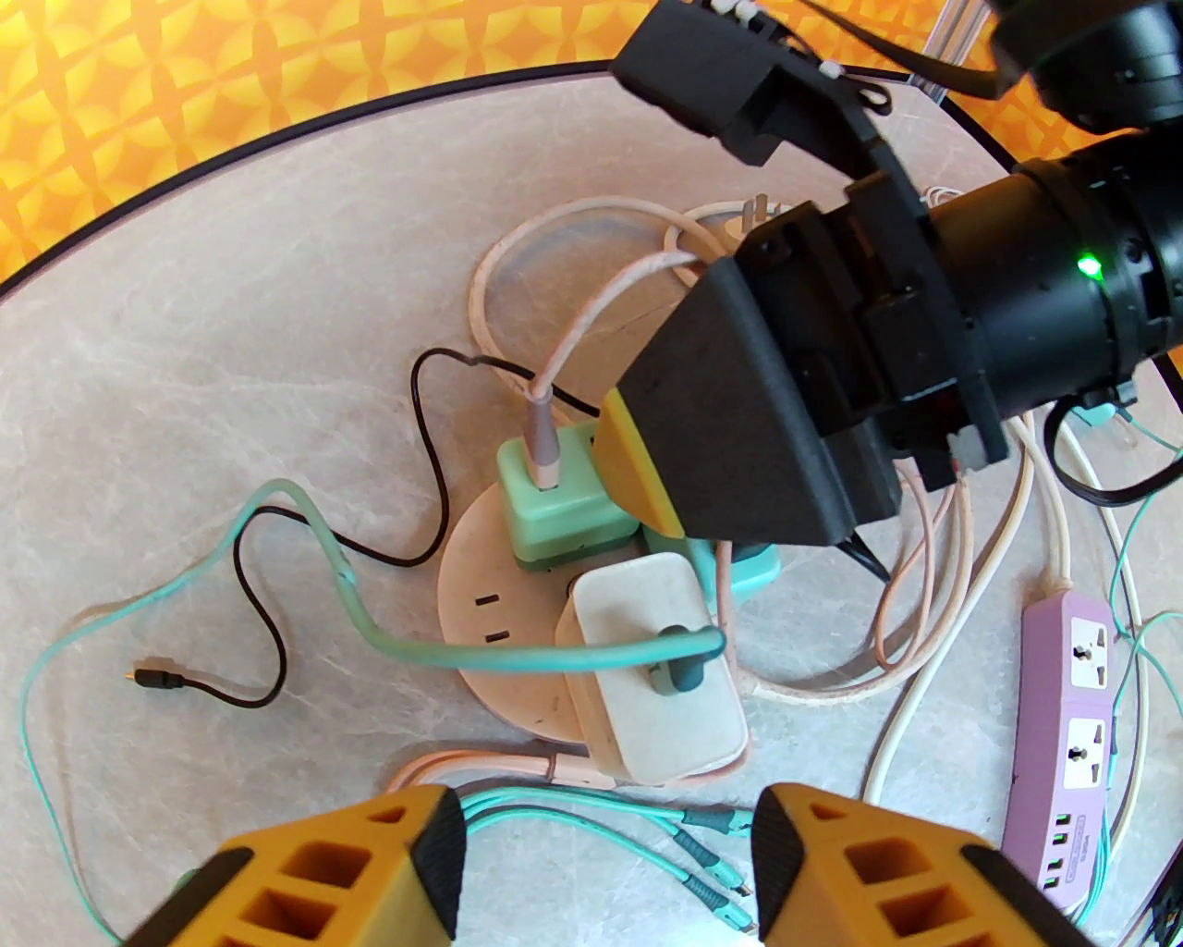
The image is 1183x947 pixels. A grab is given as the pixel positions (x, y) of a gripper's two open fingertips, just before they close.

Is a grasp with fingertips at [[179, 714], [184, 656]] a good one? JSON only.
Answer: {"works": true}

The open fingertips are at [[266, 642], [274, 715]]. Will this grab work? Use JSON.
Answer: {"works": false, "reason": "slips"}

